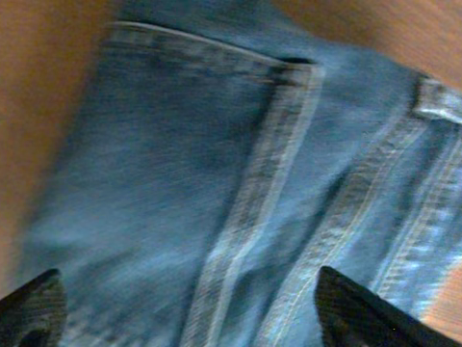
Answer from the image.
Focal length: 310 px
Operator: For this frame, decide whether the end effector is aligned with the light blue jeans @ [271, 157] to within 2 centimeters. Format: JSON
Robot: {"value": false}
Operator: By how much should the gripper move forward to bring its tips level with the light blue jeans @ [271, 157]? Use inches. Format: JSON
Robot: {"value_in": 3.5}
